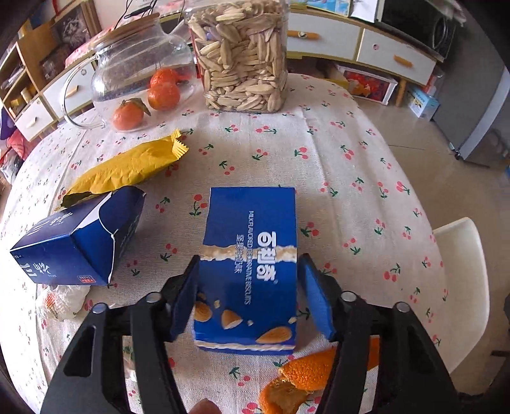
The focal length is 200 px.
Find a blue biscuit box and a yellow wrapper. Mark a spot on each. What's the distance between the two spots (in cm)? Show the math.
Blue biscuit box: pixel (245, 305), depth ≈ 9.1 cm
Yellow wrapper: pixel (137, 164), depth ≈ 12.0 cm
Difference in the image plane ≈ 11.2 cm
Depth difference = 12.0 - 9.1 = 2.9 cm
Straight-line distance = sqrt(difference in the image plane^2 + depth difference^2) = sqrt(11.2^2 + 2.9^2) = 11.6 cm
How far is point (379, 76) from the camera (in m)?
0.607
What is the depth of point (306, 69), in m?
0.670
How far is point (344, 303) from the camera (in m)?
0.070
